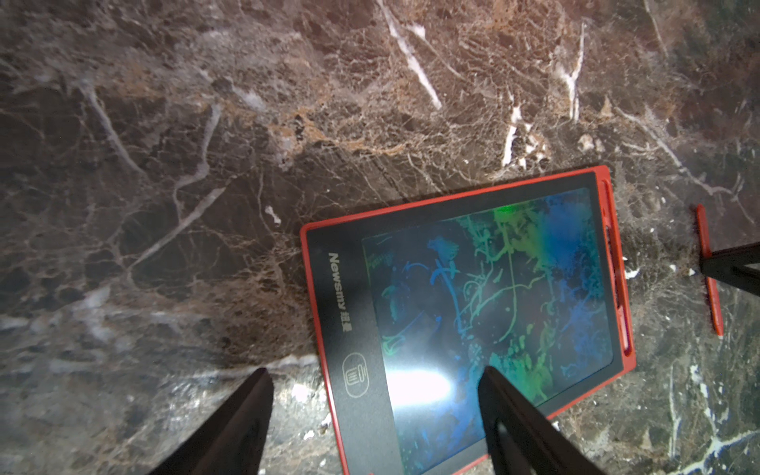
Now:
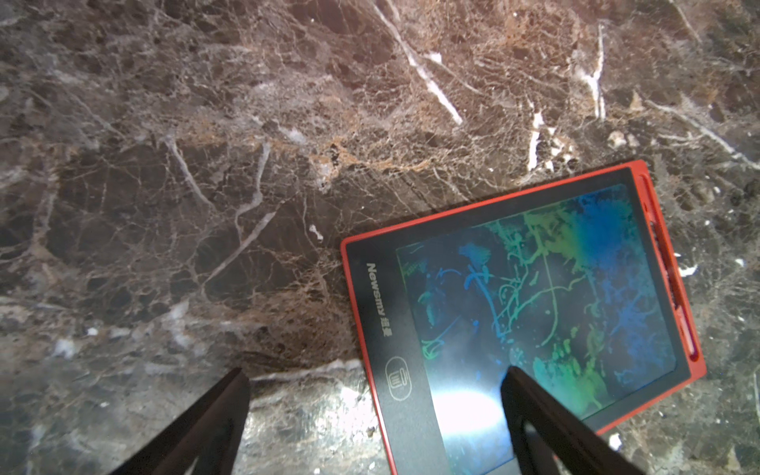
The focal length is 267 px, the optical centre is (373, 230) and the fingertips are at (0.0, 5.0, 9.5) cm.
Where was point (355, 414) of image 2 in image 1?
[307, 412]
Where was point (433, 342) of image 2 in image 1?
[394, 337]
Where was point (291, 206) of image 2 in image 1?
[244, 182]
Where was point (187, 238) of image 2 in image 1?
[108, 211]
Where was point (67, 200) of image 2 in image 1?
out of view
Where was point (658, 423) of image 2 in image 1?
[591, 411]
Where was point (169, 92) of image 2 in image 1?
[86, 22]
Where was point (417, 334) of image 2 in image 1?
[378, 330]
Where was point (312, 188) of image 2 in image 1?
[271, 163]
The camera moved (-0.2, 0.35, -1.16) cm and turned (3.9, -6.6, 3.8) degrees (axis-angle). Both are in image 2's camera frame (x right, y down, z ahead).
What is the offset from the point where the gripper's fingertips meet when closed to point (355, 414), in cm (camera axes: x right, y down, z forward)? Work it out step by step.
Match in image 1: (307, 412)
Lens distortion: small
Without the rotation = (307, 412) rotated by (-3.9, 6.6, -3.8) degrees = (349, 439)
Disparity in y = 439 − 414 = 25 px
Pixels from centre = 439 − 230 = 209 px
Depth = (focal length × move down − pixels from centre × move ahead) ÷ disparity = (267 × 0.35 − 209 × (-1.16)) ÷ 25 = (93.45 − (-242.44)) ÷ 25 = 335.89 ÷ 25 = 13.4 cm
Right of the camera ≈ -0.9 cm
Down from the camera ≈ 8.7 cm
From the fingertips = (right, down, depth) − fingertips = (-0.9, 8.7, 13.4) − (0.0, 5.0, 9.5) = (-0.9, 3.7, 3.9) cm
Between the fingers? no
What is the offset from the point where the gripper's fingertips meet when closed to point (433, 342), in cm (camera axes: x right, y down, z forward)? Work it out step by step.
Match in image 1: (394, 337)
Lens distortion: small
Without the rotation = (394, 337) rotated by (-3.9, 6.6, -3.8) degrees = (435, 358)
Disparity in y = 358 − 342 = 16 px
Pixels from centre = 358 − 230 = 128 px
Depth = (focal length × move down − pixels from centre × move ahead) ÷ disparity = (267 × 0.35 − 128 × (-1.16)) ÷ 16 = (93.45 − (-148.48)) ÷ 16 = 241.93 ÷ 16 = 15.1 cm
Right of the camera ≈ 3.4 cm
Down from the camera ≈ 5.9 cm
From the fingertips = (right, down, depth) − fingertips = (3.4, 5.9, 15.1) − (0.0, 5.0, 9.5) = (3.4, 0.9, 5.6) cm
Between the fingers? no
